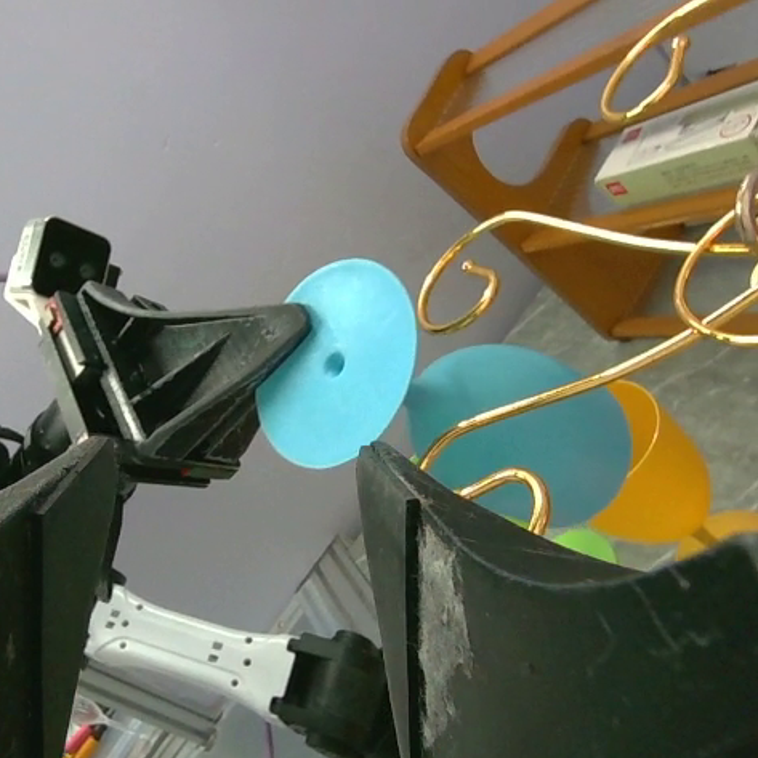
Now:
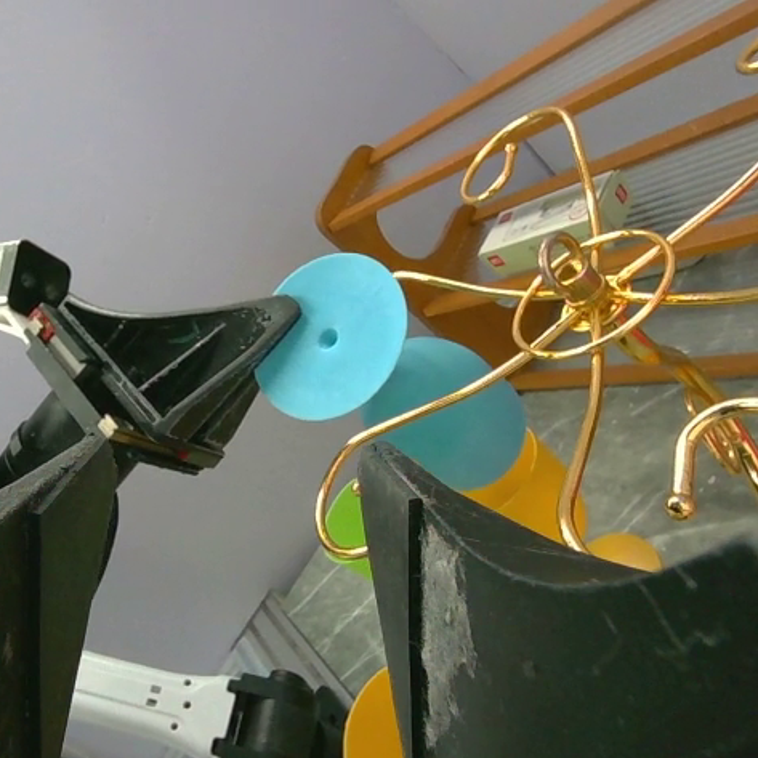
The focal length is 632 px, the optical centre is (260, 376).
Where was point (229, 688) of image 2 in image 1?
[290, 647]
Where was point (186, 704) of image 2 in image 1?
[246, 661]
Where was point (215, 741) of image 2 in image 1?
[274, 700]
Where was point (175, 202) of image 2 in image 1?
[244, 122]
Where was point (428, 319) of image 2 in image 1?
[526, 255]
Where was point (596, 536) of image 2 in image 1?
[716, 511]
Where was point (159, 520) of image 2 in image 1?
hidden
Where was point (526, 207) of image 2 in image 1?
[660, 121]
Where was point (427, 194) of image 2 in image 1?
[530, 108]
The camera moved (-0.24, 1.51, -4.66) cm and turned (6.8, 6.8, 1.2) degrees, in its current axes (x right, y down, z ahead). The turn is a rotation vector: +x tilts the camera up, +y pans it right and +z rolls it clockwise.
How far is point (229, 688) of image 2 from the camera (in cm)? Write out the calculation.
In image 1: (290, 647)
Lens distortion: small
Corrected for the turn = (290, 647) rotated by (-6.8, -6.8, -1.2) degrees = (221, 741)
Parallax in y = 741 - 688 = 53 px
Pixels from centre = 741 - 376 = 365 px
Depth = (focal length · move down - pixels from centre · move ahead) / parallax = (632 · 1.51 - 365 · (-4.66)) / 53 = (954.32 - (-1700.9)) / 53 = 2655.22 / 53 = 50.1 cm
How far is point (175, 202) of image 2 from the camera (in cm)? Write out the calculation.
In image 1: (244, 122)
Lens distortion: small
Corrected for the turn = (244, 122) rotated by (-6.8, -6.8, -1.2) degrees = (166, 205)
Parallax in x = 166 - 175 = -9 px, too small to triangulate
Depth by eye ≈ 74.0 cm
